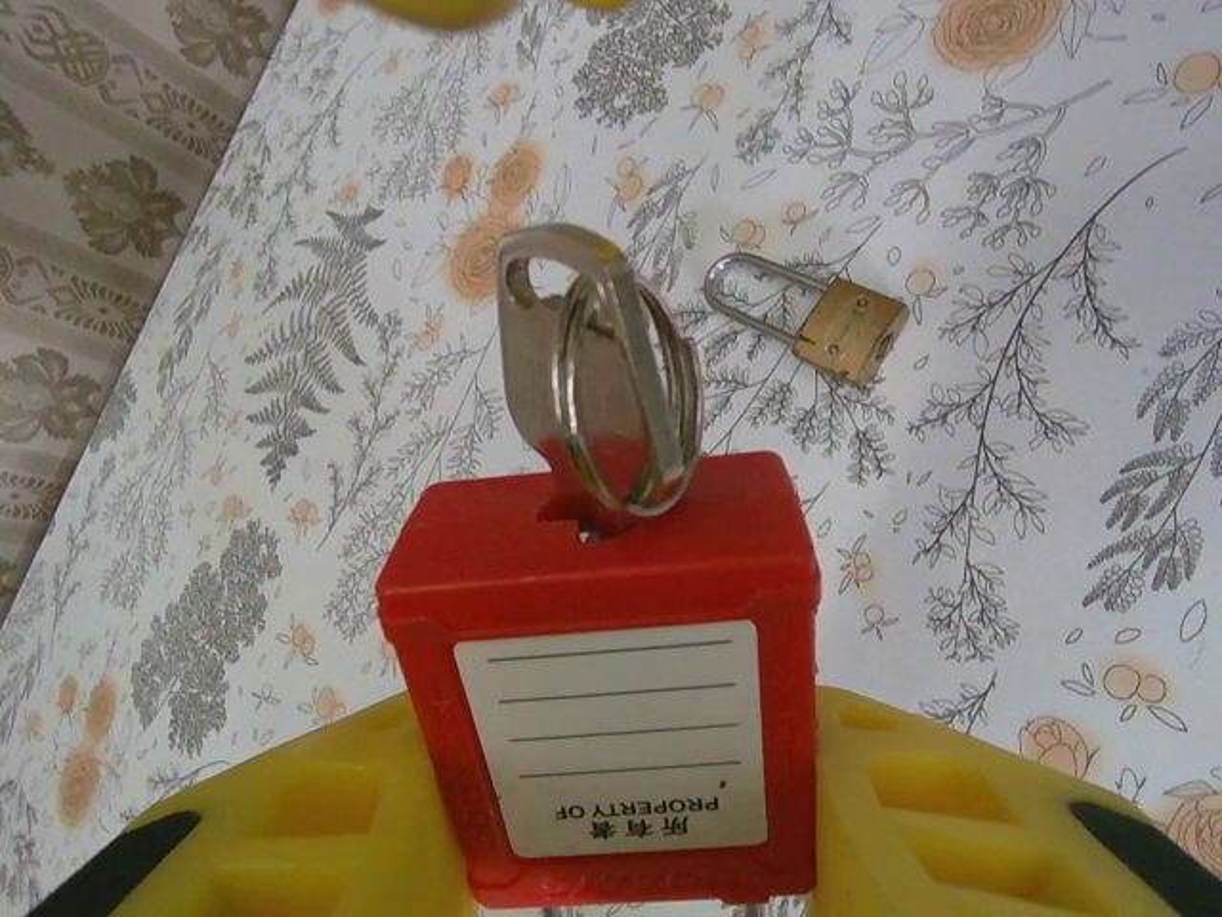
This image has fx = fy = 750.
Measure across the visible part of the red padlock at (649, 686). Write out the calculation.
True span: about 3.6 cm
Opposite edges: (414, 709), (811, 671)
Span in pixels = sqrt((811 - 414)^2 + (709 - 671)^2) = 399 px
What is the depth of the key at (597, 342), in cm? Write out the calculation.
True span: about 2.8 cm
Opposite edges: (588, 229), (613, 528)
Span in pixels = sqrt((613 - 588)^2 + (528 - 229)^2) = 300 px
Depth = focal length * true span / span in pixels = 750 * 2.8 / 300 = 7.0 cm
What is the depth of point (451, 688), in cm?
6.7
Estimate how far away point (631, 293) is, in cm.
6.7
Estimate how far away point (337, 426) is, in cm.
37.0
